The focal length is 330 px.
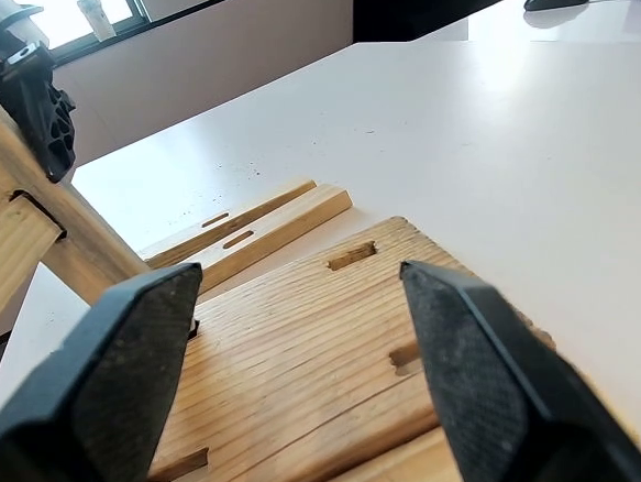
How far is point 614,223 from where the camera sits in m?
0.205

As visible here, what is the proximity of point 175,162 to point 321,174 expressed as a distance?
0.326 m

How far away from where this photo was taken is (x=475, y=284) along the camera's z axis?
0.074 meters

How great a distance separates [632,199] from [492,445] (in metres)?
0.234

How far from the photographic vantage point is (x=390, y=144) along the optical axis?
0.385 meters

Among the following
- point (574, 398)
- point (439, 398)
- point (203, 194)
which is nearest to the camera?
point (574, 398)

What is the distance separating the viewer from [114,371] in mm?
61

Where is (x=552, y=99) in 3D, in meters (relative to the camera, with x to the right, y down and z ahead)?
(0.233, -0.142, 0.345)

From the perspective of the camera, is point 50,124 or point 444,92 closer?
point 50,124

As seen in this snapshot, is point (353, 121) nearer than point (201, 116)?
Yes

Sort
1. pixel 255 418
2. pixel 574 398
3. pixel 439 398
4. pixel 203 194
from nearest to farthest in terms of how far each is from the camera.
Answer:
1. pixel 574 398
2. pixel 439 398
3. pixel 255 418
4. pixel 203 194

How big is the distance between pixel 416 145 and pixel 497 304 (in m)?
0.325

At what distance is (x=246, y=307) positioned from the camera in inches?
8.44

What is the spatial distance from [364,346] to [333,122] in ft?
1.314

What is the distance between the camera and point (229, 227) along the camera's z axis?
324 mm

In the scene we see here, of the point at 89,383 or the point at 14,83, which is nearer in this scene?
the point at 89,383

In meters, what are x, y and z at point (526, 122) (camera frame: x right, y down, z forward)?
(0.197, -0.113, 0.328)

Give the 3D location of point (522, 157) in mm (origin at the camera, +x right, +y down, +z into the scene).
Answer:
(169, -69, 286)

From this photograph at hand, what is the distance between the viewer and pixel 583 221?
21.5cm

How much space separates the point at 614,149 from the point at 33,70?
0.381m

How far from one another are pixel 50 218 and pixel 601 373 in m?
0.276

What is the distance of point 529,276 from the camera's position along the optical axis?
0.198 meters

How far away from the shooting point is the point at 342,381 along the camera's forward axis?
6.02 inches
